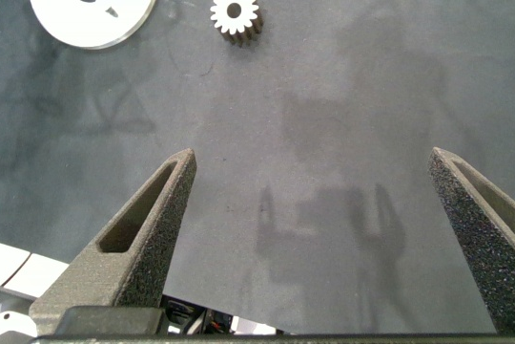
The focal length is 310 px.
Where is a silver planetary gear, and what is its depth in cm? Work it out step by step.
Position in the image: (236, 17)
Endpoints: (215, 22), (262, 22)
Apparent span = 262 - 215 = 47 px
Actual span: about 4.2 cm
Depth = focal length * actual span / apparent span = 310 * 4.2 / 47 = 27.7 cm
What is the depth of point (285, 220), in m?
0.283
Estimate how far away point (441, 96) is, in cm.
26.7
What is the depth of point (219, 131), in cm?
29.4
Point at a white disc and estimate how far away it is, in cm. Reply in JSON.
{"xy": [92, 24], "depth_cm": 30.4}
